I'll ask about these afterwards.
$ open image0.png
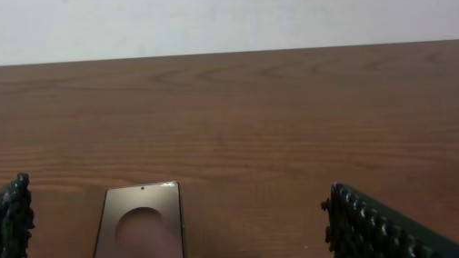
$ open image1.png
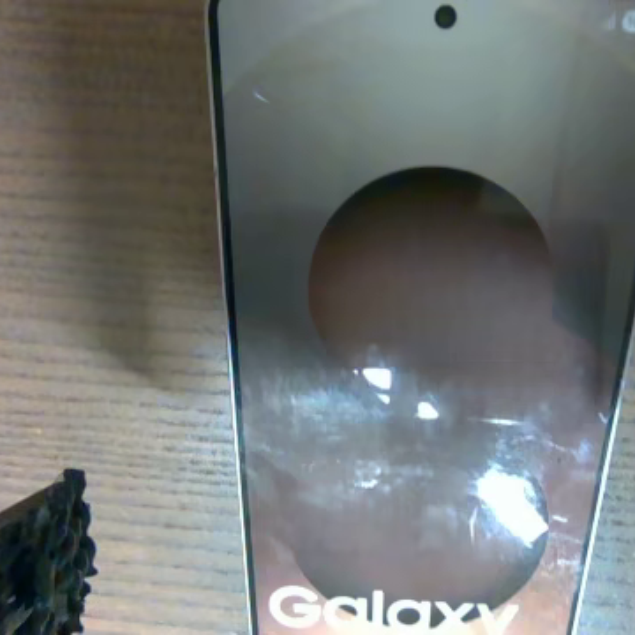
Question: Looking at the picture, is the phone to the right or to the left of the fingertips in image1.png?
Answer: right

